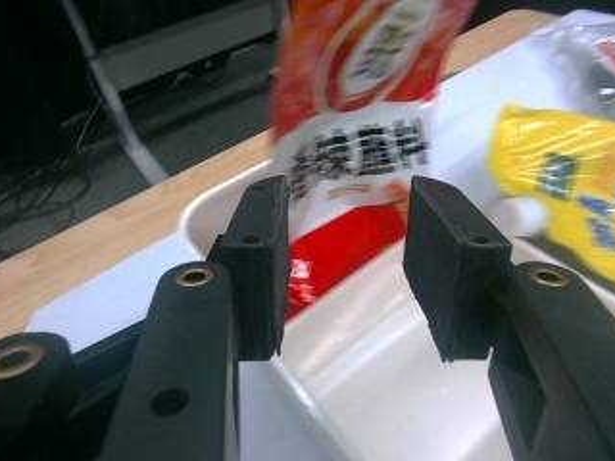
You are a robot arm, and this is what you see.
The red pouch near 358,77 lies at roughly 0.184 meters from the camera.
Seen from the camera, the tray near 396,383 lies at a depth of 0.217 meters.
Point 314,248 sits 0.201 meters from the camera.
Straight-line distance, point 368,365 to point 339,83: 0.146 meters.
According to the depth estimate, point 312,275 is 0.192 meters from the camera.
